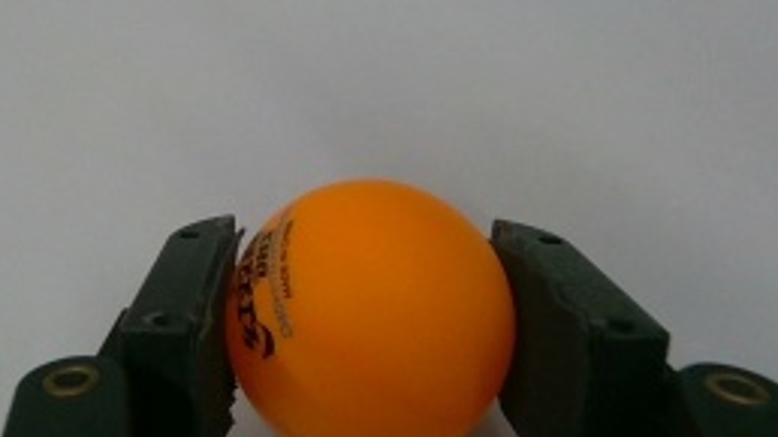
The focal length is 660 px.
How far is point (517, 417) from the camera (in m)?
0.083
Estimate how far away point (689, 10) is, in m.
0.156
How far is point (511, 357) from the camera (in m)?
0.083
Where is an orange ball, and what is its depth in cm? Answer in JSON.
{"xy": [372, 314], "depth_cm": 6.4}
